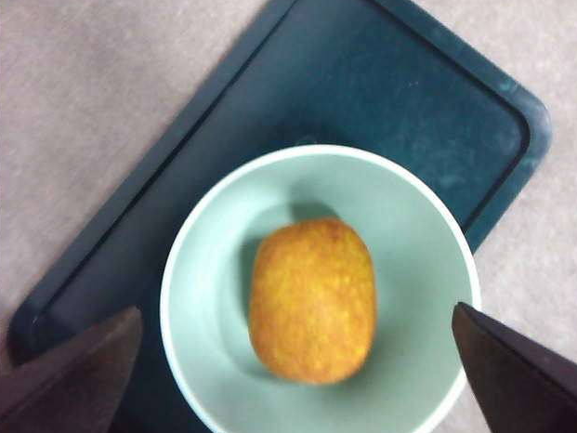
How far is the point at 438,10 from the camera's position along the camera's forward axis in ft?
0.761

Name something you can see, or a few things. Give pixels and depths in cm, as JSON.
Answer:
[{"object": "fruit", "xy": [313, 302], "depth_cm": 17.1}]

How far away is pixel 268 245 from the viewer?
185mm

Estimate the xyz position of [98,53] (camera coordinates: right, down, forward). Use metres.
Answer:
(-0.103, -0.089, 0.234)

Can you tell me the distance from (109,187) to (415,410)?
0.182 metres

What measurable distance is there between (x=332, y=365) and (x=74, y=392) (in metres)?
0.103

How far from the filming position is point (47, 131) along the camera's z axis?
0.757ft

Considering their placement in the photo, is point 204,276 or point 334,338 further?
point 204,276

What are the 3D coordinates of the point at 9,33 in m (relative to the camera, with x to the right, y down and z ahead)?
(-0.154, -0.101, 0.236)

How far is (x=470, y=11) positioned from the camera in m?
0.232

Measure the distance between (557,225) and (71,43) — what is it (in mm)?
280

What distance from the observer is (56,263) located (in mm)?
218

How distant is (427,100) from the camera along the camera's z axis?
0.225 m

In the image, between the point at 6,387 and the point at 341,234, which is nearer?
the point at 6,387

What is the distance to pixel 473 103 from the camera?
8.83 inches

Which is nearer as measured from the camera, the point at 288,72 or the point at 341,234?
the point at 341,234

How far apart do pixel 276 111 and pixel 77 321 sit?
14.8 cm

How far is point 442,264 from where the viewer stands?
178 mm
